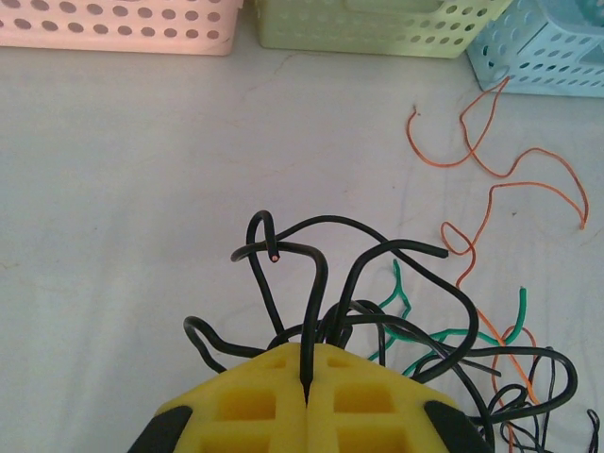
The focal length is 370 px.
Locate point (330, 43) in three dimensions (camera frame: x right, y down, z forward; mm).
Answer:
(23, -150, 305)

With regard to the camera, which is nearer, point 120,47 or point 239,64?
point 120,47

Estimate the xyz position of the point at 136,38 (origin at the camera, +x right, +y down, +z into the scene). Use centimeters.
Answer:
(-11.6, -13.1, 25.5)

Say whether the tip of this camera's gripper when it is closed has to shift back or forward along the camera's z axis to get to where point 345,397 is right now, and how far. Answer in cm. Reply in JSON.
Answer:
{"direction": "back", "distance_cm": 2.2}

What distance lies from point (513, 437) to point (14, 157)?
0.355 m

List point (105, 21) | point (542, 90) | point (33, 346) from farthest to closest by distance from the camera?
point (542, 90)
point (105, 21)
point (33, 346)

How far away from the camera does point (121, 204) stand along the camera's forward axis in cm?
22.8

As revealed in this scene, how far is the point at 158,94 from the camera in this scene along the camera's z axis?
263 millimetres

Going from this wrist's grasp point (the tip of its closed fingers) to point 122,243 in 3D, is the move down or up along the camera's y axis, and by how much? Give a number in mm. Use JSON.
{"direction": "up", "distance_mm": 25}

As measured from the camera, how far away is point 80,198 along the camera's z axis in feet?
0.733

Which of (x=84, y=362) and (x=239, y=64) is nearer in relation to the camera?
(x=84, y=362)

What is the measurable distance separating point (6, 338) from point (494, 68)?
404 mm

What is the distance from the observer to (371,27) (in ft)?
0.958

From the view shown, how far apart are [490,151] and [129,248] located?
0.296 m

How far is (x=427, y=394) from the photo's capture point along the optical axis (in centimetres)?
6.7

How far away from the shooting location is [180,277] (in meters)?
0.221

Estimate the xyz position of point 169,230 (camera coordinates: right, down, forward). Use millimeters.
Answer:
(-82, 3, 229)

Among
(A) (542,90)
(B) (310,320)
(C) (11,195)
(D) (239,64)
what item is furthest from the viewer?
(A) (542,90)

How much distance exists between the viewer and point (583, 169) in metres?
0.342

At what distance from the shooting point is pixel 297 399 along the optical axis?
66 mm

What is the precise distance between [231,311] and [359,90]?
8.21 inches

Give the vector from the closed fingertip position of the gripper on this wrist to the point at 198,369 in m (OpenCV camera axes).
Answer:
(-0.059, 0.045, 0.111)

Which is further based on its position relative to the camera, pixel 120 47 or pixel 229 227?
pixel 120 47

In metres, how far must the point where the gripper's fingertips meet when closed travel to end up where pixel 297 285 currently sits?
0.142

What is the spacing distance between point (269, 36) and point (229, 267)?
0.185 m

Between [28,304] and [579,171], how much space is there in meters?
0.438

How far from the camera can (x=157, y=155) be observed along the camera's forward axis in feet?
0.808
